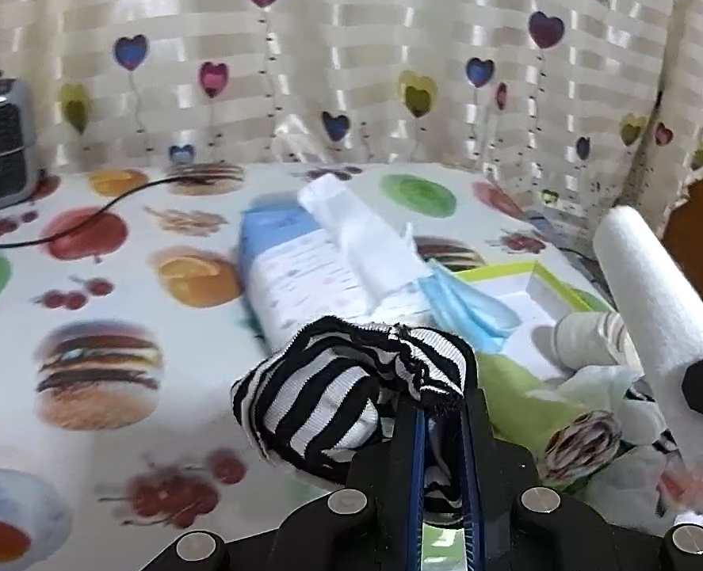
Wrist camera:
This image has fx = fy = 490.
How far away from the viewer does point (199, 177) sit (mm)? Leave out the unit.
=> 526
From where the camera stands, is the striped sock at pixel (350, 398) or the bench at pixel (41, 295) closer?
=> striped sock
Now determine: point (174, 321) or point (524, 223), which is farther from the camera?
=> point (524, 223)
